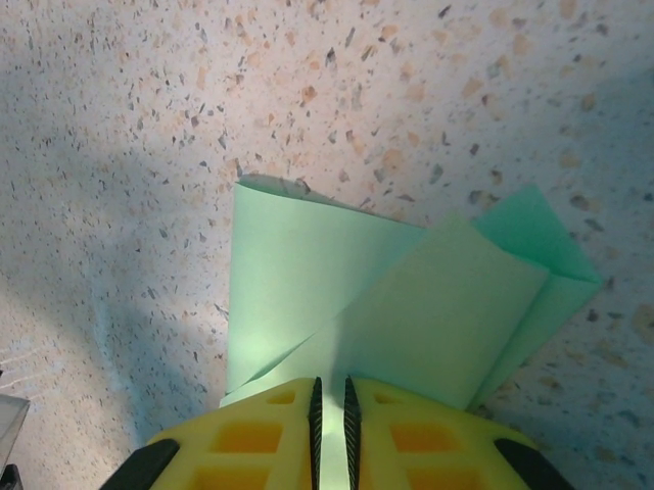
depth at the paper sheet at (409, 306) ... 78 mm.
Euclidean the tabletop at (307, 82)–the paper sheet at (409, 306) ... 51 mm.
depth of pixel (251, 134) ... 97 mm.
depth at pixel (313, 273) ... 92 mm.
